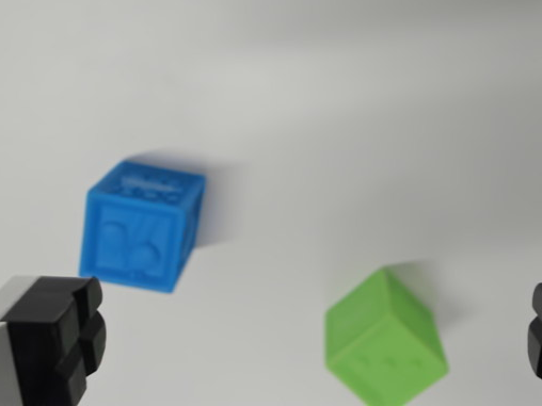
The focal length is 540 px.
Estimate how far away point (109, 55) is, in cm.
32.1
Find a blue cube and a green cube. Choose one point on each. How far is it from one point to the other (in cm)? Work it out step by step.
Blue cube: pixel (143, 209), depth ≈ 29.8 cm
Green cube: pixel (382, 344), depth ≈ 32.0 cm
Gap in the image plane ≈ 15.7 cm
Depth gap = 32.0 − 29.8 = 2.2 cm
Total distance = √(gap in the image plane² + depth gap²) = √(15.7² + 2.2²) = 15.9 cm
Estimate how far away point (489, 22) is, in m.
0.314
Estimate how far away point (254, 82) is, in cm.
32.6
